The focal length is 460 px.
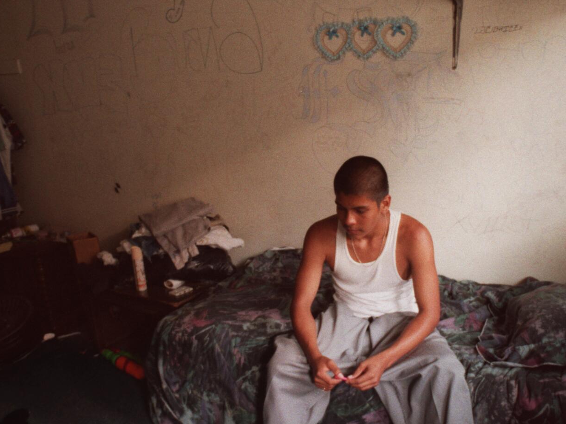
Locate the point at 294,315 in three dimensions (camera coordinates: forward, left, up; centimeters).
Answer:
(173, -5, -40)

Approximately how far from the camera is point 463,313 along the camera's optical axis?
2023mm

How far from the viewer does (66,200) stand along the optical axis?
3.51m

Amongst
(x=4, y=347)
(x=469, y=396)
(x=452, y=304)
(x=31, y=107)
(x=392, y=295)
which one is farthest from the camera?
(x=31, y=107)

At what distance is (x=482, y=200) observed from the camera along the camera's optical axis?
225 cm

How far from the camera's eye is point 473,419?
1.41 meters

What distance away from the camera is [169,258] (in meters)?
2.66

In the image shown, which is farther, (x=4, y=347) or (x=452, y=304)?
(x=4, y=347)

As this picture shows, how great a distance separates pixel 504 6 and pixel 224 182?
5.69 ft

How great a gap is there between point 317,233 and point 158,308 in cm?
108

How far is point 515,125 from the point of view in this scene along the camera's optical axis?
2.12 meters

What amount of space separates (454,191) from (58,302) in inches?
102

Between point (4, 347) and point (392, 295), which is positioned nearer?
point (392, 295)

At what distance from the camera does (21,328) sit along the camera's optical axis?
9.40 ft

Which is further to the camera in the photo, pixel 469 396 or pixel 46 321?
pixel 46 321

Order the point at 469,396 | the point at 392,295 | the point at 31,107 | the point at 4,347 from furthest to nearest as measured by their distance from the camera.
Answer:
the point at 31,107, the point at 4,347, the point at 392,295, the point at 469,396

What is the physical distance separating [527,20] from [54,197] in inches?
126

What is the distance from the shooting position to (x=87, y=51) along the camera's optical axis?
10.0 feet

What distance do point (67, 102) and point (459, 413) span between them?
3014mm

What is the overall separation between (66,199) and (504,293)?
9.74 ft

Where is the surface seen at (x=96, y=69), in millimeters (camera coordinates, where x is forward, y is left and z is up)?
(3063, 1114, 854)

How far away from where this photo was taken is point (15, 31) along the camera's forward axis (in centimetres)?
333

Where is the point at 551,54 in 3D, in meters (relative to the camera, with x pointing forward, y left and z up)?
(2.00, -1.20, 0.71)
